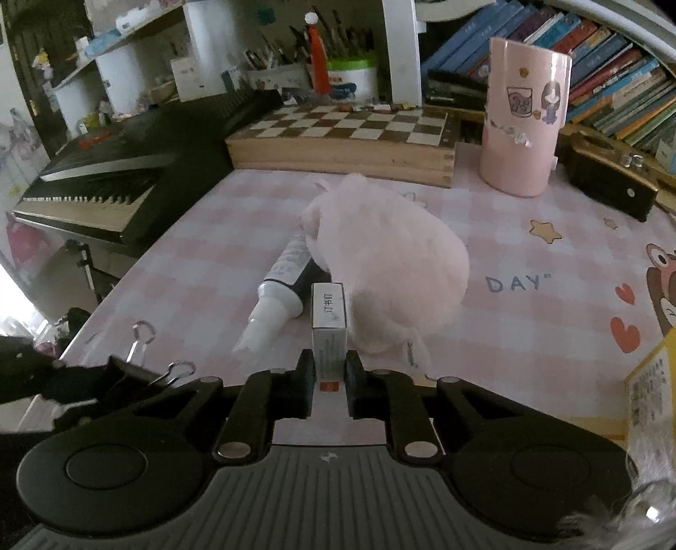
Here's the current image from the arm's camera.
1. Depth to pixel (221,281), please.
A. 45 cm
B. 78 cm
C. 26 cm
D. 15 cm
C.
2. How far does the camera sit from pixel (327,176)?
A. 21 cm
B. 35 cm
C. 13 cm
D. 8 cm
B.
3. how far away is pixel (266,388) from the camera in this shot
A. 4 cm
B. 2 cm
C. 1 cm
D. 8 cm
D.
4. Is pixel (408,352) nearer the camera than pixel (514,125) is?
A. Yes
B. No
A.
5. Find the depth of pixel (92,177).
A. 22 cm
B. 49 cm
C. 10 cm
B.
